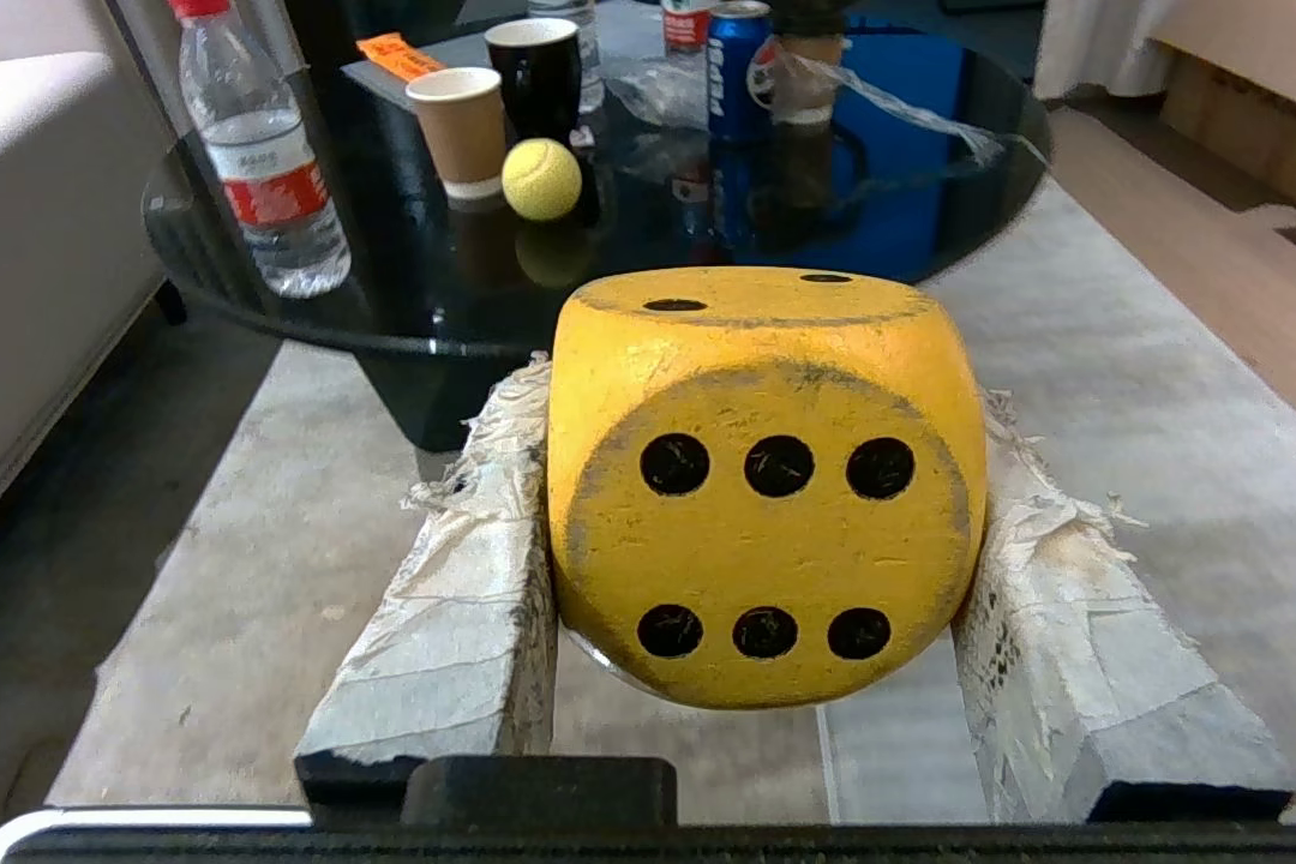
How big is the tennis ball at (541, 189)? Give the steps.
Real size ≈ 6.6 cm
Edge pixels: (541, 138), (541, 221)
Apparent size = 221 - 138 = 83 px
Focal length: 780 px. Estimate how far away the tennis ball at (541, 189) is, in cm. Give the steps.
Distance from the camera = focal length · real size / apparent size = 780 · 6.6 / 83 = 62.0 cm
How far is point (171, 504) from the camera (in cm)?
105.2
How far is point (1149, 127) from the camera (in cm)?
180.2
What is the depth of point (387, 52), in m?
1.007
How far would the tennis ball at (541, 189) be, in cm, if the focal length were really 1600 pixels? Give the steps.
Distance from the camera = focal length · real size / apparent size = 1600 · 6.6 / 83 = 127.2 cm
